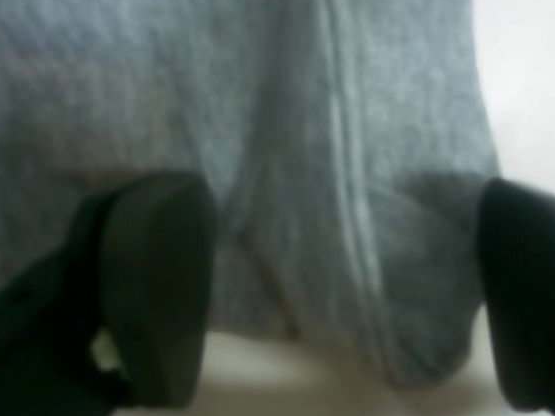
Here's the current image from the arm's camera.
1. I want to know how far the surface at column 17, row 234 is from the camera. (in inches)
4.5 in from the camera.
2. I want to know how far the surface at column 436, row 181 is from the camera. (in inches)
3.9 in from the camera.
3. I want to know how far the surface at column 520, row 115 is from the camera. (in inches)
4.6 in from the camera.
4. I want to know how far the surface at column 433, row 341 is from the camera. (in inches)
4.1 in from the camera.
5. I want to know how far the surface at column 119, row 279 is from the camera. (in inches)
3.1 in from the camera.
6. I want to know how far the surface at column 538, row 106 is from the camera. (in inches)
4.6 in from the camera.
